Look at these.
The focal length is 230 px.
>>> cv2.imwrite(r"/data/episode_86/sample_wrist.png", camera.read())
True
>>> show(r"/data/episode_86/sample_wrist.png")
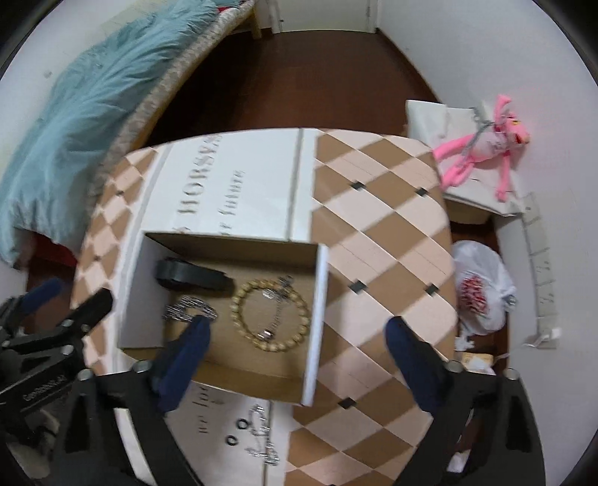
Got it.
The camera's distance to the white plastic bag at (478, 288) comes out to 45.0 centimetres.
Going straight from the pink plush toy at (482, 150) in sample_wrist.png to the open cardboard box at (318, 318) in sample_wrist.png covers 72.9 centimetres.
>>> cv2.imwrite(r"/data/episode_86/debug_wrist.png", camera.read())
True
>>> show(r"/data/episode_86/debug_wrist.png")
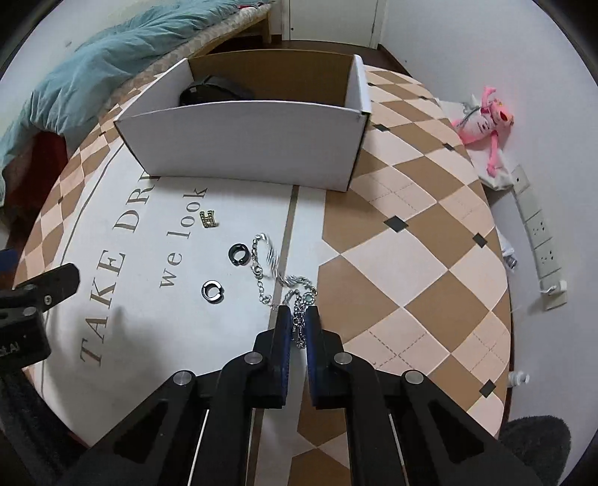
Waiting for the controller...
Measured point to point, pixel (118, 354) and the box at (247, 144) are 17.1 centimetres apart.
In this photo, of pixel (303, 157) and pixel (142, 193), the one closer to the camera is pixel (303, 157).
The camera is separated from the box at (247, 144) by 13.5 centimetres.
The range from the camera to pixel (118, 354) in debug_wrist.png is 11.4 centimetres.
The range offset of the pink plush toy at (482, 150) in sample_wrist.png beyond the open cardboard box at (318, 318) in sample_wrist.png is 32.1 centimetres.
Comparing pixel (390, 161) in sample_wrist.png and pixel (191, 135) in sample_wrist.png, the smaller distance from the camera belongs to pixel (390, 161) in sample_wrist.png.
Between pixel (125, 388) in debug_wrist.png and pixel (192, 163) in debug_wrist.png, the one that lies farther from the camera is pixel (192, 163) in debug_wrist.png.
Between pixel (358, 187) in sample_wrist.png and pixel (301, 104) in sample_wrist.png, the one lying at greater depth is pixel (301, 104) in sample_wrist.png.
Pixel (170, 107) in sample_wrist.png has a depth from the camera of 107.7 centimetres.
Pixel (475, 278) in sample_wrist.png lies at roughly 47.9 centimetres from the camera.
